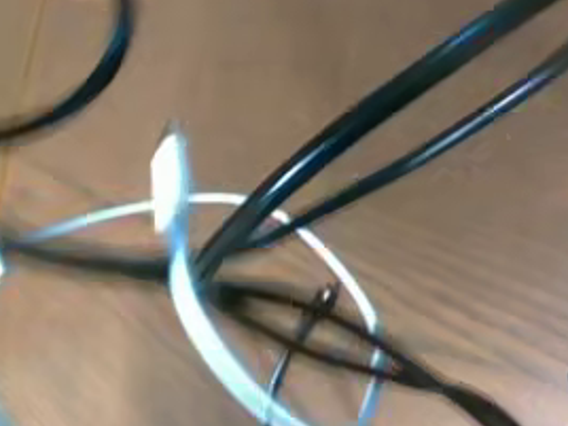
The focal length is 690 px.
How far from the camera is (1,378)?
733 millimetres

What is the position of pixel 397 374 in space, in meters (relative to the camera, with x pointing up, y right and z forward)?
(-0.078, 0.054, 0.353)

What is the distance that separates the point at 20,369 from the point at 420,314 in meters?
0.505

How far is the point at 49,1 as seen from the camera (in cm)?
78.7

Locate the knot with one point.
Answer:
(210, 268)

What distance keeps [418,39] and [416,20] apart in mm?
11

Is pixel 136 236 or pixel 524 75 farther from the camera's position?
pixel 136 236

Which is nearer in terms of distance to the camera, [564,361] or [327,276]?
[564,361]

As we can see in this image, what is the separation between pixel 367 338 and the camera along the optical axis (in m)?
0.369

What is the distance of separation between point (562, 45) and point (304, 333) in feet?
0.670

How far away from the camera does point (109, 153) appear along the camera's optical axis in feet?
2.016

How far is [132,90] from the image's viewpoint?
60.0 centimetres

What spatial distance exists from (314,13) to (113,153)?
0.259m

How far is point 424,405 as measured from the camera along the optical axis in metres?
0.339

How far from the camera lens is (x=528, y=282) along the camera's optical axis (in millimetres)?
308

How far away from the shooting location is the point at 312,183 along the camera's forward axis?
41.3 centimetres

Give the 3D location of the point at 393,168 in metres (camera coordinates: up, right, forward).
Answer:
(0.024, 0.057, 0.370)

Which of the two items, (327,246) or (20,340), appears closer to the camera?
(327,246)
